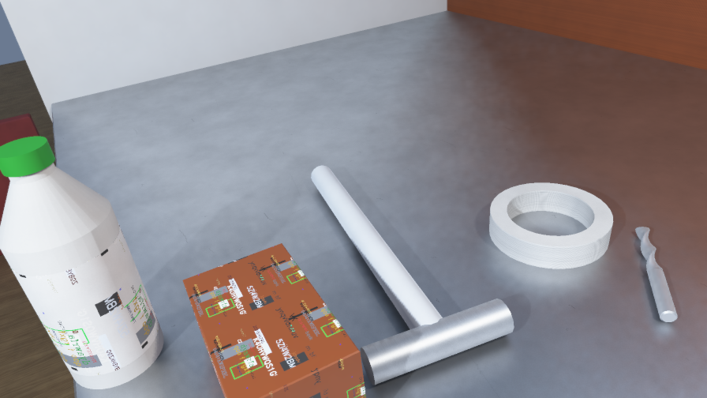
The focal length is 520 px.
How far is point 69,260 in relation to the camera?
326 mm

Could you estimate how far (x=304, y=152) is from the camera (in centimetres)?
68.8

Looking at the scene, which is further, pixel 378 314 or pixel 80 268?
pixel 378 314

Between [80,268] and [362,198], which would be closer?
[80,268]

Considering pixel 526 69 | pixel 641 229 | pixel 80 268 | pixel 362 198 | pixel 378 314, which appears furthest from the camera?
pixel 526 69

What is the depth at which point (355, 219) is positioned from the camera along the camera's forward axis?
0.495 metres

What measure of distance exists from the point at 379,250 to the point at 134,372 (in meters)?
0.214

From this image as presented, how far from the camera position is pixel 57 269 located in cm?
32.6

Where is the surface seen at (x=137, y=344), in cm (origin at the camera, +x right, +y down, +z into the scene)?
(-15.9, 10.7, 38.2)

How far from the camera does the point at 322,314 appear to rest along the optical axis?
0.326 metres

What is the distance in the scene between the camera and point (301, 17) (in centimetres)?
113.1

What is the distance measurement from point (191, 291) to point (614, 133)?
0.548 m

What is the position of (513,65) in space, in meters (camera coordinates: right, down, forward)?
(0.278, -0.231, 0.901)

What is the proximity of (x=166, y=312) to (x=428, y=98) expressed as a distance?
524 mm

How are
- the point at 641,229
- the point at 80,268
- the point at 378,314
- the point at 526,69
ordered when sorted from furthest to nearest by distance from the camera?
the point at 526,69 > the point at 641,229 > the point at 378,314 > the point at 80,268

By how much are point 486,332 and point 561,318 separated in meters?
0.070

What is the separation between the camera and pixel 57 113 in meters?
0.921

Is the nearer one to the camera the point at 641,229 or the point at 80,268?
the point at 80,268

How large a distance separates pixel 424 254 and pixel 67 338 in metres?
0.294

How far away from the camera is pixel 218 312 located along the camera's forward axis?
1.105 feet

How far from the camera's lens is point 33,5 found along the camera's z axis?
2.939ft

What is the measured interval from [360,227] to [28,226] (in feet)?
0.869

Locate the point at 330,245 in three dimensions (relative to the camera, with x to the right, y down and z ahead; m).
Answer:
(-0.023, 0.046, 0.506)
